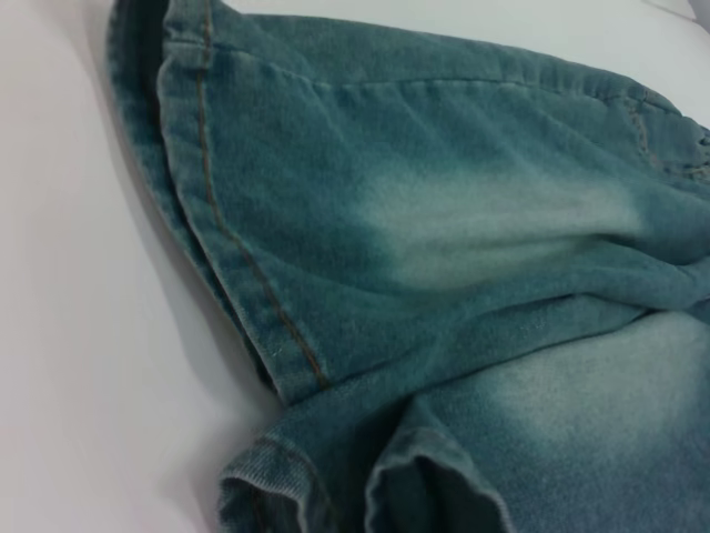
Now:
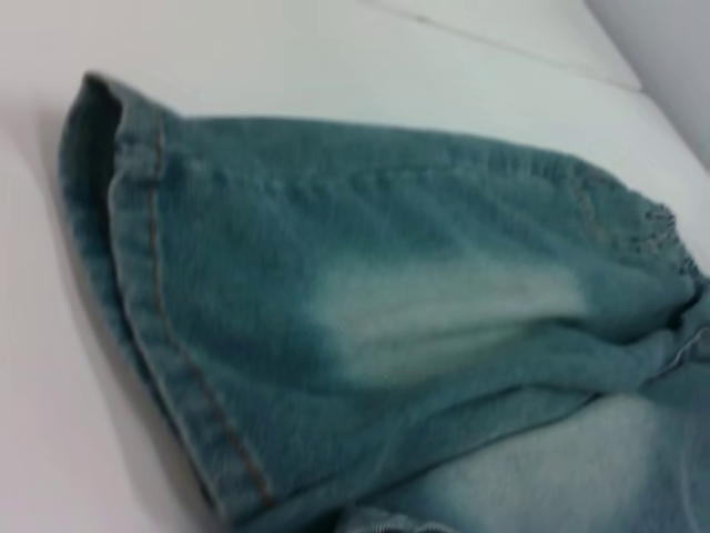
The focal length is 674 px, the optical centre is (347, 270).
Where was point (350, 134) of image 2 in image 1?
[398, 40]
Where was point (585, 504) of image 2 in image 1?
[635, 415]
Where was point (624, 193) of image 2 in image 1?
[678, 119]
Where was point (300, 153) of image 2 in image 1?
[347, 56]
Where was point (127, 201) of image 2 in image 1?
[176, 89]
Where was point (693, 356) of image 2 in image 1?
out of view
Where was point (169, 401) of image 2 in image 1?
[223, 283]
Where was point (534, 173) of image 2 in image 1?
[586, 93]
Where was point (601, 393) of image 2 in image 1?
[654, 310]
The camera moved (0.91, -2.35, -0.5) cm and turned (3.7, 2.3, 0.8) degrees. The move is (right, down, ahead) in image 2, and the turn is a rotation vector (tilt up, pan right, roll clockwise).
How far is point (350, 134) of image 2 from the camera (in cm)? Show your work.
In image 1: (398, 40)
Lens distortion: small
Corrected for the turn = (398, 40) rotated by (-3.7, -2.3, -0.8) degrees = (367, 88)
Parallax in y = 88 - 134 = -46 px
Pixels from centre = 88 - 270 = -182 px
Depth = (focal length · move down - pixels from centre · move ahead) / parallax = (674 · (-2.35) - (-182) · (-0.5)) / (-46) = (-1583.9 - 91) / (-46) = -1674.9 / (-46) = 36.4 cm
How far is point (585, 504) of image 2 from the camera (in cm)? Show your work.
In image 1: (635, 415)
Lens distortion: small
Corrected for the turn = (635, 415) rotated by (-3.7, -2.3, -0.8) degrees = (610, 455)
Parallax in y = 455 - 504 = -49 px
Pixels from centre = 455 - 270 = 185 px
Depth = (focal length · move down - pixels from centre · move ahead) / parallax = (674 · (-2.35) - 185 · (-0.5)) / (-49) = (-1583.9 - (-92.5)) / (-49) = -1491.4 / (-49) = 30.4 cm
